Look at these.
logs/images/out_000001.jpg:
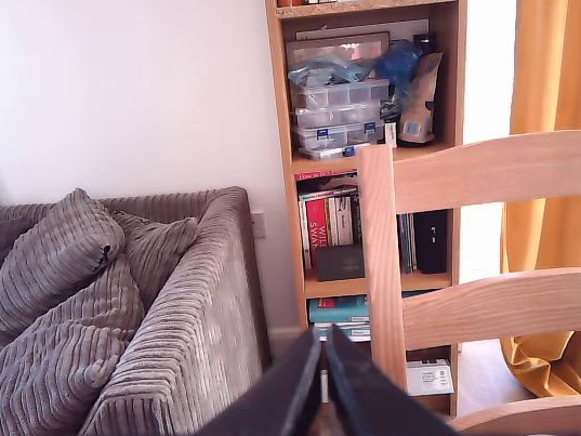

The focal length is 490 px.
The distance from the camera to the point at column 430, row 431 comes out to 7.6 centimeters.
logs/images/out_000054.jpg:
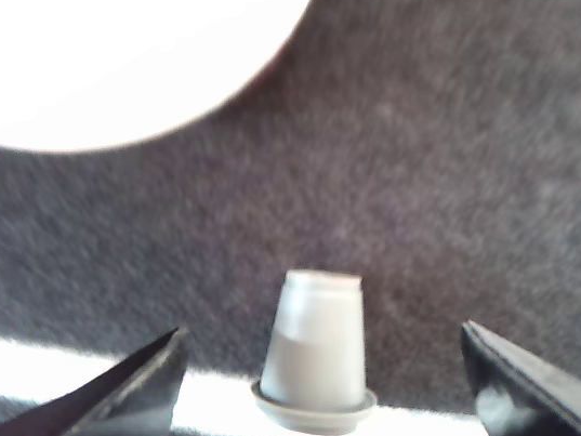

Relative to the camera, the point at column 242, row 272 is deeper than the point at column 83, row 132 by 8.7 centimeters.
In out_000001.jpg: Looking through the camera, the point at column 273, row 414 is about 8.4 centimeters away.
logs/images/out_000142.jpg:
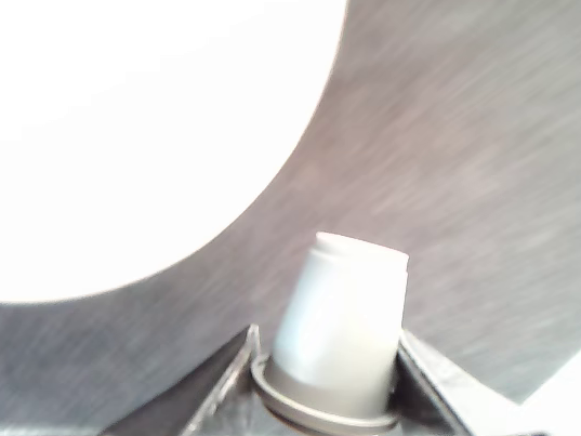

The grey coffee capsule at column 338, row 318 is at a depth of 10.7 centimeters.
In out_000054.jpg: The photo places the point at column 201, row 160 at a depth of 14.8 centimeters.
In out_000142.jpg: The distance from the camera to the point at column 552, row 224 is 22.1 centimeters.
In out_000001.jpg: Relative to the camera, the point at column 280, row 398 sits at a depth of 9.0 centimeters.
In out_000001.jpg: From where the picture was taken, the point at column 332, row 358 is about 10.9 centimeters away.
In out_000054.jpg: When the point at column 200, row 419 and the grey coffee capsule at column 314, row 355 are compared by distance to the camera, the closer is the grey coffee capsule at column 314, row 355.
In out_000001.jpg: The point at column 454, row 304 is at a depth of 45.3 centimeters.
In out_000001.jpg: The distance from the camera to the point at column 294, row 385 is 9.6 centimeters.
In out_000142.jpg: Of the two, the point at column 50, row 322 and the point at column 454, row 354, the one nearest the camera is the point at column 50, row 322.
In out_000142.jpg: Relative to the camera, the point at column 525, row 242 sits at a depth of 21.9 centimeters.
